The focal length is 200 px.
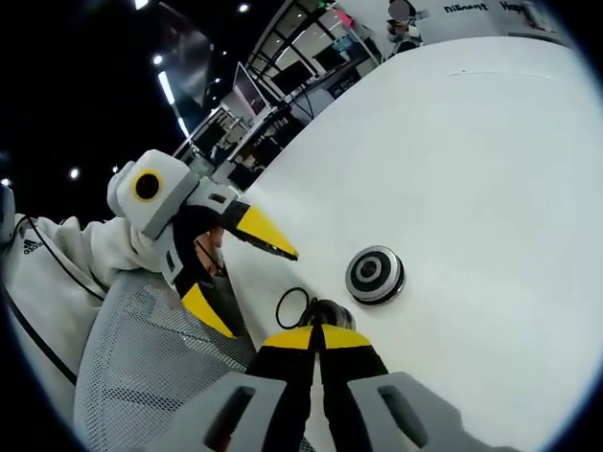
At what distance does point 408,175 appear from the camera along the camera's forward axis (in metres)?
0.183

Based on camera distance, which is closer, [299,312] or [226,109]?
[299,312]

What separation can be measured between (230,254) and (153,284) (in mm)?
167

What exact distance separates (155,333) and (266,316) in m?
0.154

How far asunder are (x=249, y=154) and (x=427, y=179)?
401.9 cm

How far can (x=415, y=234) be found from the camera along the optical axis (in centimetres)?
14.2

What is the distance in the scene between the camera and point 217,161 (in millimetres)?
3654

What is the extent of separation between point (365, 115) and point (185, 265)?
407 millimetres

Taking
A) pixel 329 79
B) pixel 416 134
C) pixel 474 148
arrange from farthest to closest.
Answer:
pixel 329 79 > pixel 416 134 > pixel 474 148

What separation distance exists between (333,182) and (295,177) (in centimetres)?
12.7

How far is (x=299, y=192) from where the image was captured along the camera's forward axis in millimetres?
333

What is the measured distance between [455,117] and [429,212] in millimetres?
162

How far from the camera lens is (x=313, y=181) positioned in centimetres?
32.1

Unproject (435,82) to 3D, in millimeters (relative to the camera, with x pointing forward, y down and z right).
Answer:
(260, -289, 262)

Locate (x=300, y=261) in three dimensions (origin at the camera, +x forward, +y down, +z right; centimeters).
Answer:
(22.1, 4.0, -0.1)

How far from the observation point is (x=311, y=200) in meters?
0.286

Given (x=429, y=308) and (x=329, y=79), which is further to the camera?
(x=329, y=79)

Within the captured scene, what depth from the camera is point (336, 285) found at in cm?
16.6

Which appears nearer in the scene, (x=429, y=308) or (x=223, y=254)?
(x=429, y=308)

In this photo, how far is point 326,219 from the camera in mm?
235

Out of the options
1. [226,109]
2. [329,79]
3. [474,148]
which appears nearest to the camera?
[474,148]

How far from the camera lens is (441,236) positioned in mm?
124

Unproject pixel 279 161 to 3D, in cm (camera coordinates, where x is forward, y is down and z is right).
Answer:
(55.2, -18.3, -6.3)
